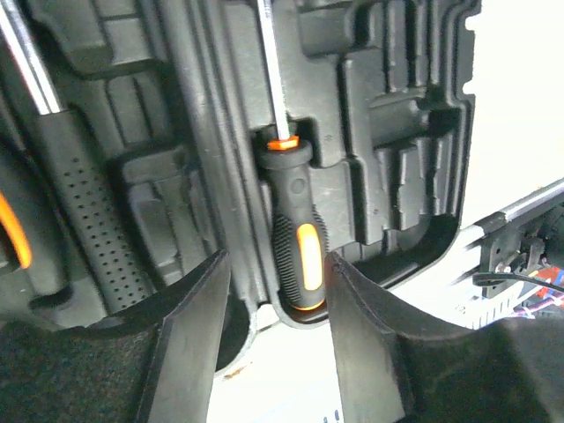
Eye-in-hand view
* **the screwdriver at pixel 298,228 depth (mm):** 167
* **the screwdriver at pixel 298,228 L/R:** right
